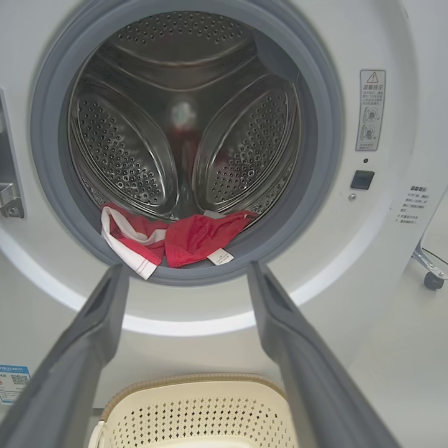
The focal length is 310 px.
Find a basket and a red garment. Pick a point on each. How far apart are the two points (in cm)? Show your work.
Basket: pixel (211, 409), depth ≈ 42.4 cm
Red garment: pixel (200, 234), depth ≈ 42.2 cm
Gap in the image plane ≈ 24.7 cm
Depth gap = 42.4 - 42.2 = 0.2 cm
Straight-line distance = sqrt(gap in the image plane^2 + depth gap^2) = sqrt(24.7^2 + 0.2^2) = 24.7 cm
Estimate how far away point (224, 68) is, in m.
0.528
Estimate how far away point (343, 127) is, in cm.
29.6
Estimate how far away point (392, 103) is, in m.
0.282
